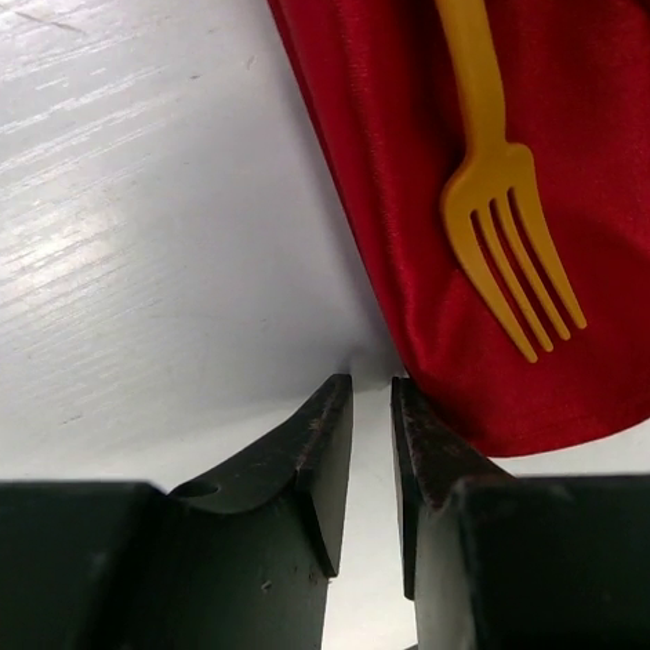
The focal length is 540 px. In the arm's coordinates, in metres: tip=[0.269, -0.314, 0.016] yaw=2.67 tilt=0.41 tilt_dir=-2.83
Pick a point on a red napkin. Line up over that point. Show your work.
Red napkin: at (613, 71)
Where the gripper would land: (365, 373)
Offset right in the image ≈ 0.051 m
Offset up in the image ≈ 0.079 m
Image right, in the arm's axes = (cos(yaw), sin(yaw)) = (cos(2.67), sin(2.67)) = (-0.891, 0.454)
Image up, in the arm's axes = (-sin(yaw), cos(yaw)) = (-0.454, -0.891)
Move = offset right * image right + offset up * image up = 0.051 * (-0.891, 0.454) + 0.079 * (-0.454, -0.891) = (-0.081, -0.047) m
New position = tip + move = (0.269, -0.314) + (-0.081, -0.047) = (0.188, -0.361) m
Distance to move = sqrt((-0.081)^2 + (-0.047)^2) = 0.094 m
Already lined up (within 0.02 m)? 0.094 >= 0.02, so no
